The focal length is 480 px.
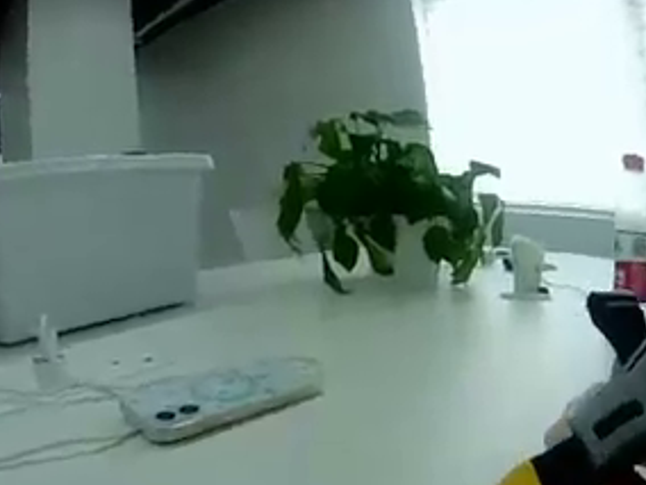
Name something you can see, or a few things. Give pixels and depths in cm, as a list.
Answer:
- phone (224,401): 31.8 cm

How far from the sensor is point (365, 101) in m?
2.85

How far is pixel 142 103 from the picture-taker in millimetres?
4305

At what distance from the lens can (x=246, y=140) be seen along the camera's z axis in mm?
3476

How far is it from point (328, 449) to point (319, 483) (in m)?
0.04

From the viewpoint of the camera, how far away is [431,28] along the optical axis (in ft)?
8.37

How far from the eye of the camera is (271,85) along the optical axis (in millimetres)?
3297

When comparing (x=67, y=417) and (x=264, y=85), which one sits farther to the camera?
(x=264, y=85)

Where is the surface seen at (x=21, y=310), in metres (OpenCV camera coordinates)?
(-0.391, 0.075, 0.535)

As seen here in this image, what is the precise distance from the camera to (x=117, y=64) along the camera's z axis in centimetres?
279.2

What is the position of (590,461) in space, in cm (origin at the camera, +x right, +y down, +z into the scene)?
(9.6, 6.6, 13.4)

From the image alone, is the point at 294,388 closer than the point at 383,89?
Yes

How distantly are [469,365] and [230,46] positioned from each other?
11.748 feet

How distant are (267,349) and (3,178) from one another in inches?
15.21

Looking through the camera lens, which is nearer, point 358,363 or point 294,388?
point 294,388

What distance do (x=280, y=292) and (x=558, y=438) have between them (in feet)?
2.39

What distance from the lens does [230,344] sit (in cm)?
52.0

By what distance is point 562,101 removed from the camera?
215.3 centimetres
